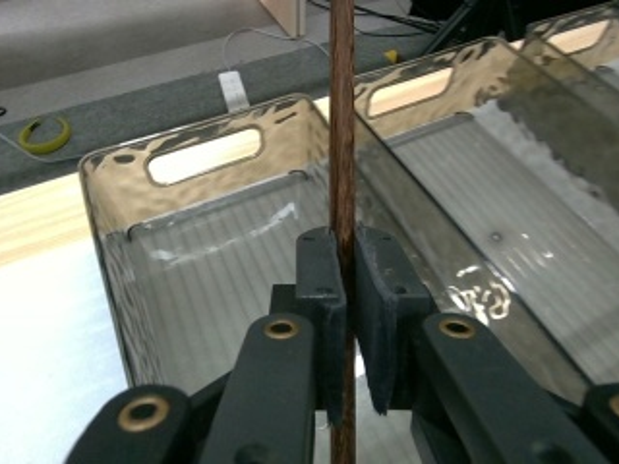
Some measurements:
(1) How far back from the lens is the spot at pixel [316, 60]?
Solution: 161.3 cm
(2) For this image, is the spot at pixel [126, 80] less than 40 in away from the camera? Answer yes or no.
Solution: No
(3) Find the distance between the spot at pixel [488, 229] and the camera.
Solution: 32.1 cm
